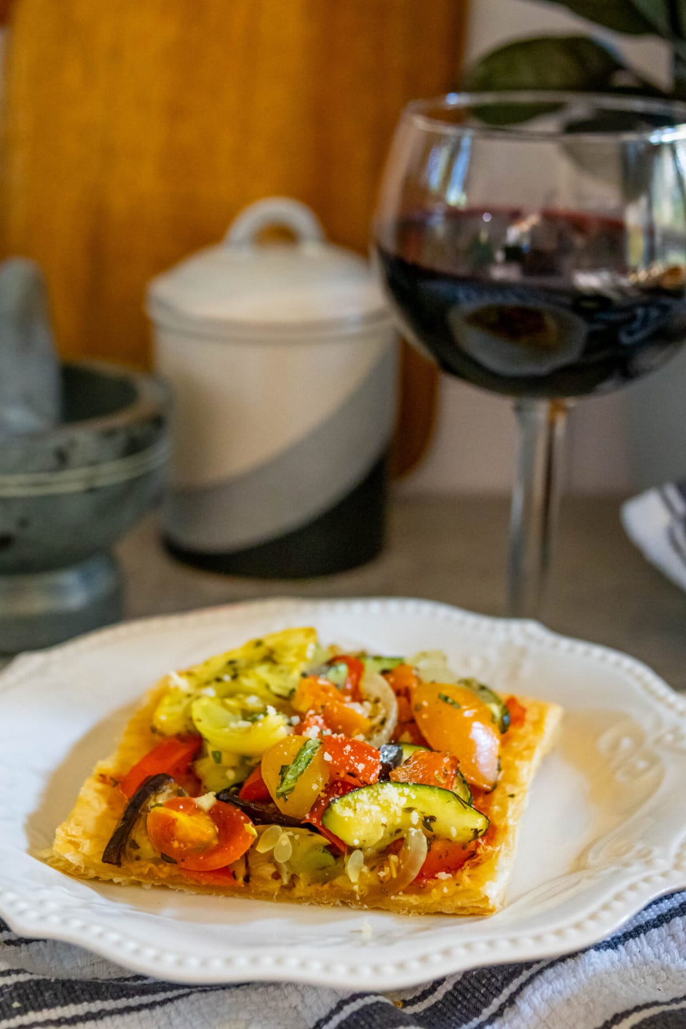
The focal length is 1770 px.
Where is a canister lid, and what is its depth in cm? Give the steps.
Position in the image: (268, 281)
Edges: (149, 287), (371, 277)
Span in pixels = sqrt((371 - 149)**2 + (287 - 277)**2) = 222 px
Actual span ~ 9.1 cm
Depth = focal length * actual span / span in pixels = 1770 * 9.1 / 222 = 72.6 cm
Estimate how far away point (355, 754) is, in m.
0.482
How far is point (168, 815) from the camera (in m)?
0.471
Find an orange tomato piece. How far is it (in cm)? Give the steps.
Position in the image: (199, 833)
Edges: (146, 826), (252, 841)
Span in pixels = sqrt((252 - 146)**2 + (841 - 826)**2) = 107 px
Actual span ~ 2.8 cm
Depth = focal length * actual span / span in pixels = 1770 * 2.8 / 107 = 46.3 cm
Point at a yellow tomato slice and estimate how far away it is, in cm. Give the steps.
Position in the image: (459, 729)
Edges: (423, 682), (497, 779)
Span in pixels = sqrt((497 - 423)**2 + (779 - 682)**2) = 122 px
Actual span ~ 3.5 cm
Depth = focal length * actual span / span in pixels = 1770 * 3.5 / 122 = 50.8 cm
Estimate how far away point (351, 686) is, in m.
0.530
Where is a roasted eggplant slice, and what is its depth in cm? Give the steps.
Position in the image: (260, 811)
Edges: (217, 793), (312, 829)
Span in pixels = sqrt((312 - 217)**2 + (829 - 793)**2) = 102 px
Actual span ~ 2.7 cm
Depth = focal length * actual span / span in pixels = 1770 * 2.7 / 102 = 46.9 cm
